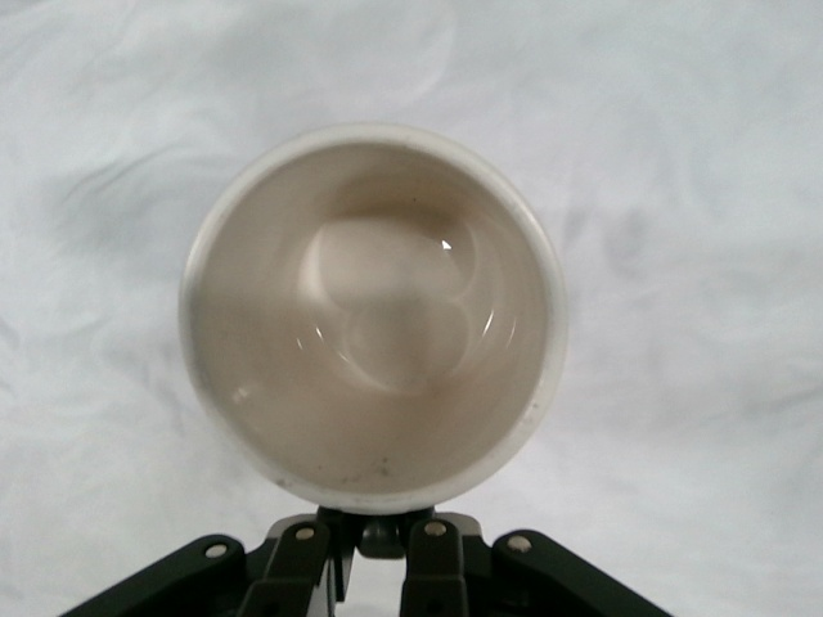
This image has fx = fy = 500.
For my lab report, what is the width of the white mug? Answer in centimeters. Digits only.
9.6
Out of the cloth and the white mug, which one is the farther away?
cloth
